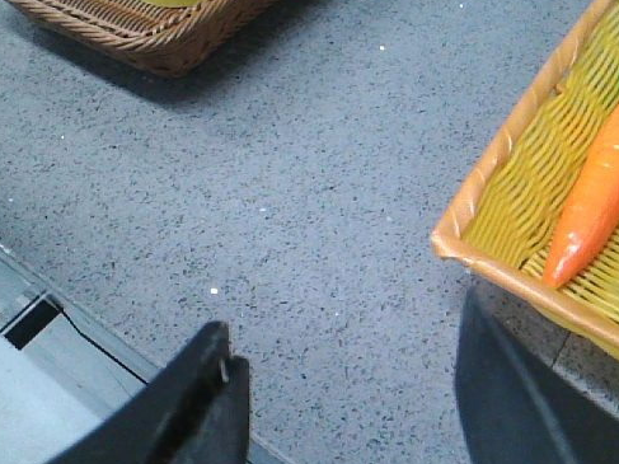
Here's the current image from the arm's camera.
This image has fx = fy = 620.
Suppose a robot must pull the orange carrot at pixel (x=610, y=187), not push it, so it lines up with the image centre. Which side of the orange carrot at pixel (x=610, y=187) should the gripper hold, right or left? left
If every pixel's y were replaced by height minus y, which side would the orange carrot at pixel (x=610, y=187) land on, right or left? right
